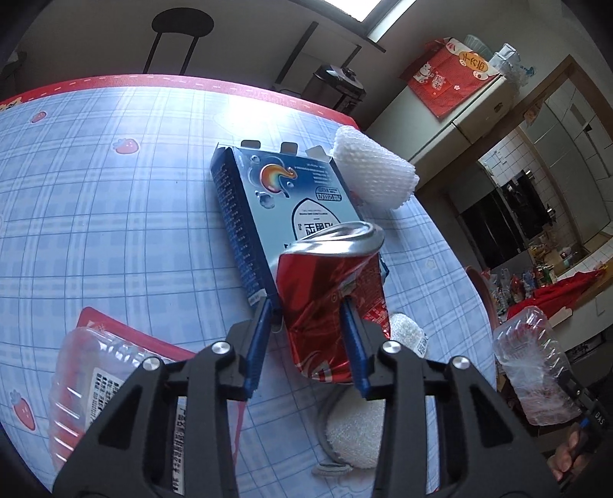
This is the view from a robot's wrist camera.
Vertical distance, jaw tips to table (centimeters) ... 4.9
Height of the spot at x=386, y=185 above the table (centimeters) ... 3.7
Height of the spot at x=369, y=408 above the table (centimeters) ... 1.9
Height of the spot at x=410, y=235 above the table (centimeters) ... 0.0
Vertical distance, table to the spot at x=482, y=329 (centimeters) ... 3.0
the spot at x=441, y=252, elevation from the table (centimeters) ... 1.9
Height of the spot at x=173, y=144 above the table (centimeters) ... 0.0
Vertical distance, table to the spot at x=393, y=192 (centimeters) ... 3.5
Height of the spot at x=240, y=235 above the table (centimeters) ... 3.1
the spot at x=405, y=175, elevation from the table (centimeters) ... 5.9
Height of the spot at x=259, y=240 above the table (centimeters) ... 3.8
